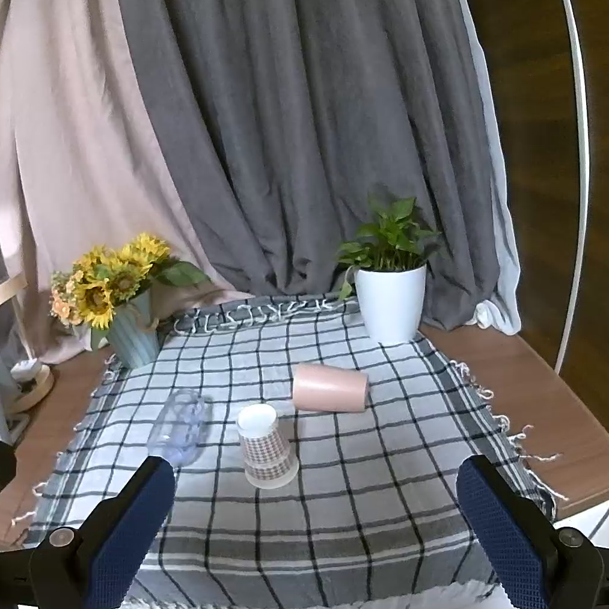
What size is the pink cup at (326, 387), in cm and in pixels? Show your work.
Actual size ≈ 10.9 cm
Opposite edges: (293, 386), (368, 390)
Size in the image = sqrt((368 - 293)^2 + (390 - 386)^2) = 75 px
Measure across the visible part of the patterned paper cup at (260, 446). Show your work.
Actual size ≈ 5.8 cm
Opposite edges: (241, 450), (288, 441)
Size in the image = sqrt((288 - 241)^2 + (450 - 441)^2) = 48 px
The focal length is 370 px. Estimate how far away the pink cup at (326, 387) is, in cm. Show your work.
Distance from the camera = focal length * actual size / size in the image = 370 * 10.9 / 75 = 53.8 cm
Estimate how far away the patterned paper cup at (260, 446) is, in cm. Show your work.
Distance from the camera = focal length * actual size / size in the image = 370 * 5.8 / 48 = 44.7 cm
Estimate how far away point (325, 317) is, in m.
0.847
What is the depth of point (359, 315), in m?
0.832
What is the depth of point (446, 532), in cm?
36.1
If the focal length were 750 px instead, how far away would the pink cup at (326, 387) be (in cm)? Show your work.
Distance from the camera = focal length * actual size / size in the image = 750 * 10.9 / 75 = 109.0 cm
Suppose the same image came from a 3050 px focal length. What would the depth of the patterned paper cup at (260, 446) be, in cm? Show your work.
Distance from the camera = focal length * actual size / size in the image = 3050 * 5.8 / 48 = 368.5 cm
